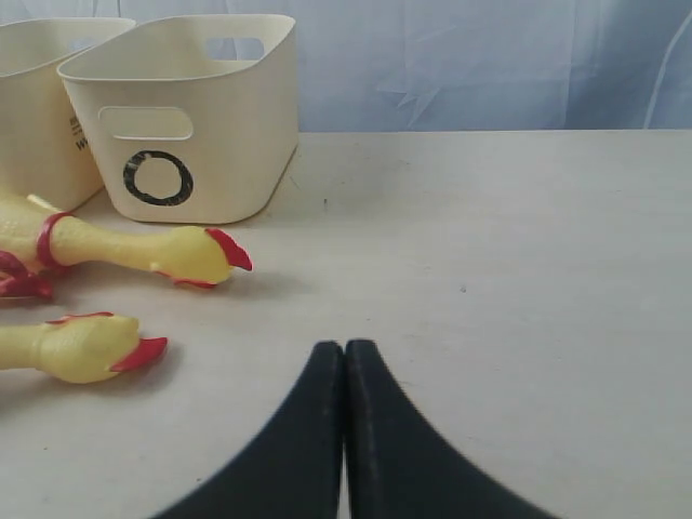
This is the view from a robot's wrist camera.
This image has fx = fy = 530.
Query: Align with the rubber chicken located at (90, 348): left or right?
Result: left
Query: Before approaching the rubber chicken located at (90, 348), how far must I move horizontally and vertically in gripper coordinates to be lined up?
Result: left by 15.9 centimeters, down by 11.4 centimeters
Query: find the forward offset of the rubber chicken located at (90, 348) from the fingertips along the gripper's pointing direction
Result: 19.6 centimeters
